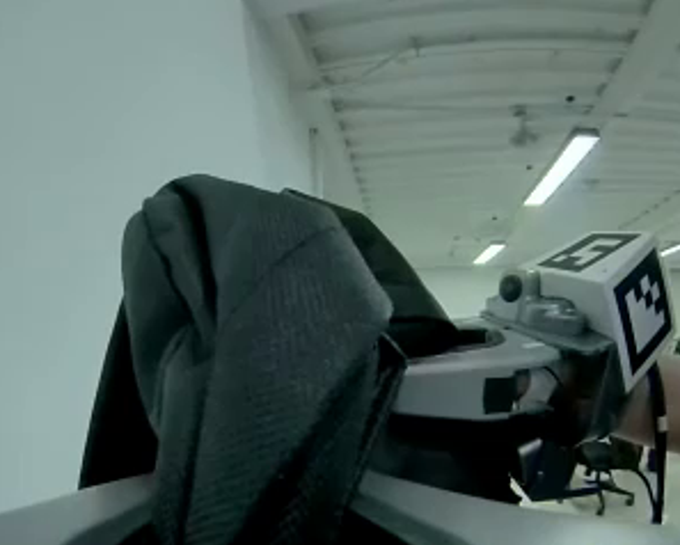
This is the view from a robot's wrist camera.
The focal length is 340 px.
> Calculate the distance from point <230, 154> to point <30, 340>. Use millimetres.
813 millimetres.
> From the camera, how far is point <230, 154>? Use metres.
1.004 metres.
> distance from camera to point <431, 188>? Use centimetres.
362.3 centimetres.
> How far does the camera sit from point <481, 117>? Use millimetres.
2437 millimetres.
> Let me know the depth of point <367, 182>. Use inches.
136.8 inches.
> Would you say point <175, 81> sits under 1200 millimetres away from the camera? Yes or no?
Yes.
